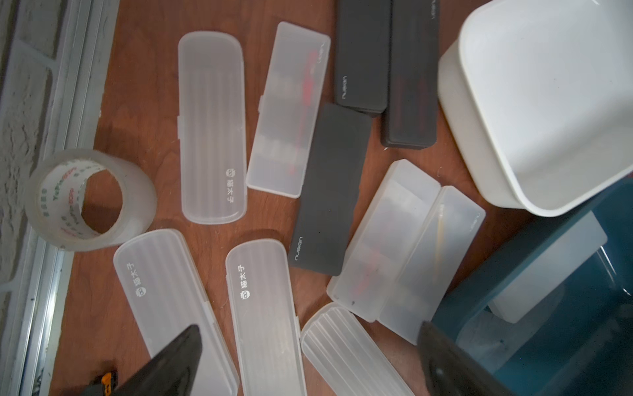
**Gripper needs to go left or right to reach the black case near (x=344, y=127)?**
I'm going with right.

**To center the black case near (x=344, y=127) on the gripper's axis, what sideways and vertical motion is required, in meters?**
The gripper should go 0.041 meters right and 0.040 meters up.

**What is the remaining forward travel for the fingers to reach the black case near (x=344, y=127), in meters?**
I'd say 0.228 meters.

